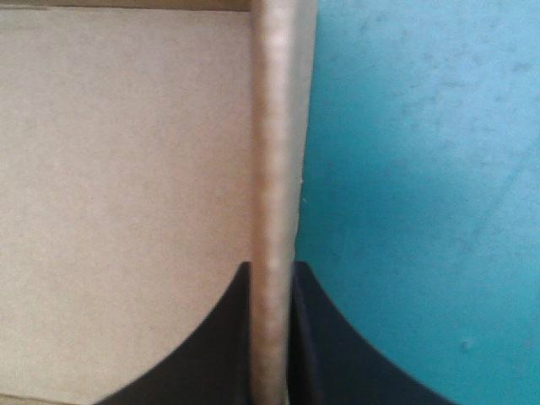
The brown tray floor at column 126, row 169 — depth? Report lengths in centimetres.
16.1
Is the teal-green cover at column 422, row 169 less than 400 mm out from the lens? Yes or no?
yes
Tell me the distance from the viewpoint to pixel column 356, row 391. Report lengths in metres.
0.063
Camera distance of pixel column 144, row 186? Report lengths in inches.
6.4
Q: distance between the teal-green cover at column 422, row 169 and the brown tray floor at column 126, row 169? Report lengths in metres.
0.109
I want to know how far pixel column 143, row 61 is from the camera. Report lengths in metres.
0.149
